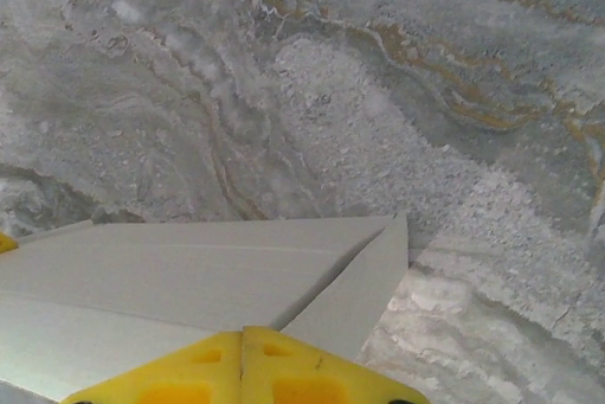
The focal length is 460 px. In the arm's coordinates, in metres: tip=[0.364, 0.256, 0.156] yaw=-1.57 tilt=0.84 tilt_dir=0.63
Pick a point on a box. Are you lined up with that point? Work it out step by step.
Box: pixel (154, 286)
Spot straight below the gripper: (327, 329)
Error right in the picture ≈ -0.051 m
Error up in the picture ≈ 0.013 m
Picture right, in the arm's axes = (cos(yaw), sin(yaw)) = (cos(-1.57), sin(-1.57)) = (0.001, -1.000)
Picture up, in the arm's axes = (-sin(yaw), cos(yaw)) = (1.000, 0.001)
Move = error right × picture right + error up × picture up = -0.051 × (0.001, -1.000) + 0.013 × (1.000, 0.001) = (0.013, 0.051) m
Target = tip + move = (0.364, 0.256) + (0.013, 0.051) = (0.377, 0.307) m
Distance to move = √(0.013² + 0.051²) = 0.053 m
Lined up (within 0.02 m)? 0.053 ≥ 0.02, so no
